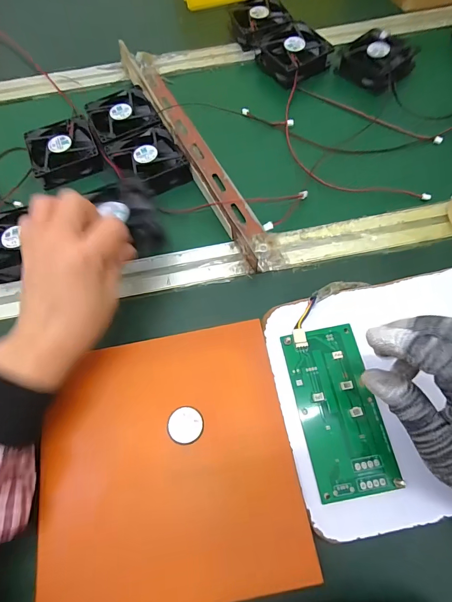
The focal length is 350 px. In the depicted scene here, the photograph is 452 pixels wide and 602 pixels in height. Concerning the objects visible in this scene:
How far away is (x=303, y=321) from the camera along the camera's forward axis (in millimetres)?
324

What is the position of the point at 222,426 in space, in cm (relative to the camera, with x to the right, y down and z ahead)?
(-0.3, 10.6, 29.7)

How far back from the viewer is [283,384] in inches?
11.98

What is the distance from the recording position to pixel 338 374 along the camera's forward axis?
0.303m

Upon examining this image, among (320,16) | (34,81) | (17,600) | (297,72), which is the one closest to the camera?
(17,600)

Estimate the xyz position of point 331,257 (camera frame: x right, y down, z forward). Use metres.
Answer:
(0.112, -0.046, 0.372)

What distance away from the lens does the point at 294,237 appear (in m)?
0.383

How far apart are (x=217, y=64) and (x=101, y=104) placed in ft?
0.602

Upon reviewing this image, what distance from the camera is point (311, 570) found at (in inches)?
9.75

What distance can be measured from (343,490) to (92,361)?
0.743 ft

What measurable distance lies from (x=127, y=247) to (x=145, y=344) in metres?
0.087

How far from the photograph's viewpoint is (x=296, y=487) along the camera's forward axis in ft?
0.895

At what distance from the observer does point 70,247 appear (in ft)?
0.838

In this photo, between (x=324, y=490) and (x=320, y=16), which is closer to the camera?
(x=324, y=490)

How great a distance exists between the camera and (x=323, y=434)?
0.286 metres

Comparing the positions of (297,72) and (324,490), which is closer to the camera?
(324,490)

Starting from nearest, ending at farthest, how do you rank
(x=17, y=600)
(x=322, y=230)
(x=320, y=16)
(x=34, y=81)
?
(x=17, y=600), (x=322, y=230), (x=34, y=81), (x=320, y=16)

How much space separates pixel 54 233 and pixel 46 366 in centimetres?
9.7

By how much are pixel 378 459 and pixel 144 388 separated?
19.9 cm

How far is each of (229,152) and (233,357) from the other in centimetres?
37.6

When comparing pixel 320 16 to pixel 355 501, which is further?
pixel 320 16

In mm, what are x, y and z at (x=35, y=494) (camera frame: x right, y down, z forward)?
(-146, 149, 270)

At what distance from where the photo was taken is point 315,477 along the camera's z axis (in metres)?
0.276
